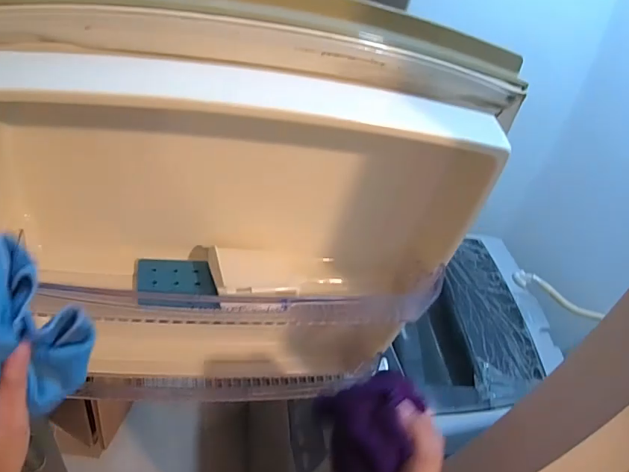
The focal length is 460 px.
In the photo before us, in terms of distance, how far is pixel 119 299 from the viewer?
373 millimetres

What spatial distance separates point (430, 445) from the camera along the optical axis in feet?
1.18

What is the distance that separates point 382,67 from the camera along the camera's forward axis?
0.35 meters

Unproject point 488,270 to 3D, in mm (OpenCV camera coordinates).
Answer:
(396, 79, 982)

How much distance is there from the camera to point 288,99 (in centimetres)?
31.7

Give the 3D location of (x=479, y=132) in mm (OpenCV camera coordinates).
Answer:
(146, -87, 373)

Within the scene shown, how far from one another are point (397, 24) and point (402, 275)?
0.852 feet

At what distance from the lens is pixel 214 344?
536 mm

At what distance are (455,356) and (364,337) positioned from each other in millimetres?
300

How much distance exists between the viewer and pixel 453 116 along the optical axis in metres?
0.37

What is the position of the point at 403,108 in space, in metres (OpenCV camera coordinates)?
(0.074, -0.100, 0.353)

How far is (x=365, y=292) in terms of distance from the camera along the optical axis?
51.8 cm

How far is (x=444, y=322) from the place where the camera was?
87.4cm

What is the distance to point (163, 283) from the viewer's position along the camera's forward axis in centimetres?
39.7
